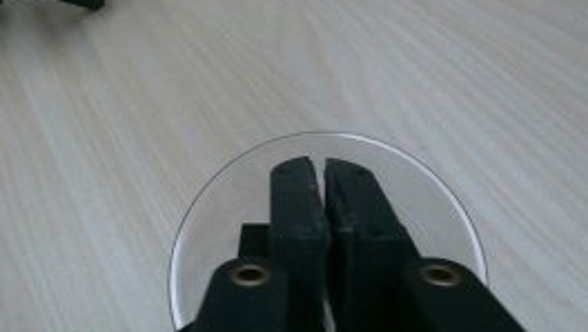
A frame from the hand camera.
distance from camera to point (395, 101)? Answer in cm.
23.8
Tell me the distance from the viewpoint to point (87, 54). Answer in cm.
26.5
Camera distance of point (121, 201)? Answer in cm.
22.2
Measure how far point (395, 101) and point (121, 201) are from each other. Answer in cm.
13.9
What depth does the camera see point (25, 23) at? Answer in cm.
27.9
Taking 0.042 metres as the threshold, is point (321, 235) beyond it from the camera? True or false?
true
